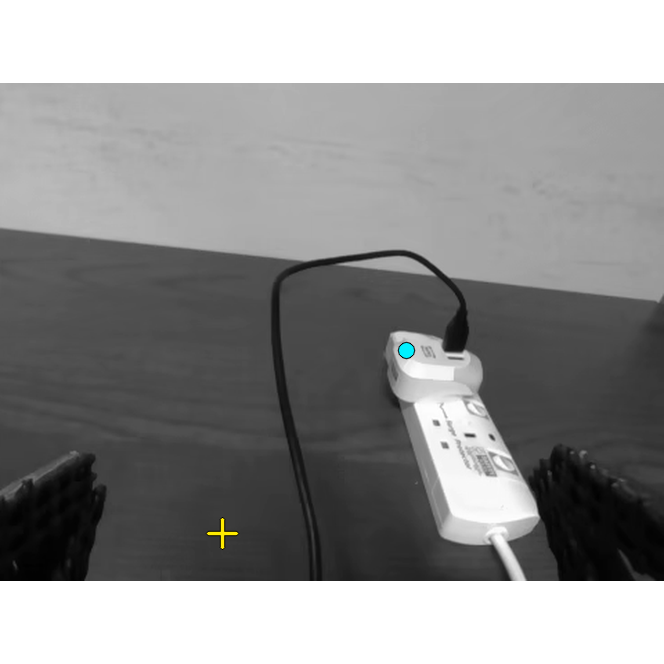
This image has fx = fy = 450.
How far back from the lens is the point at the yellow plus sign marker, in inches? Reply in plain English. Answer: 10.1 in from the camera.
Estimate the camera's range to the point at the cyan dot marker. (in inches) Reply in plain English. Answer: Depth: 14.0 in.
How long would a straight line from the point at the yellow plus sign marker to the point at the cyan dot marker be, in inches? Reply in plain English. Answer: It's about 7.4 in.
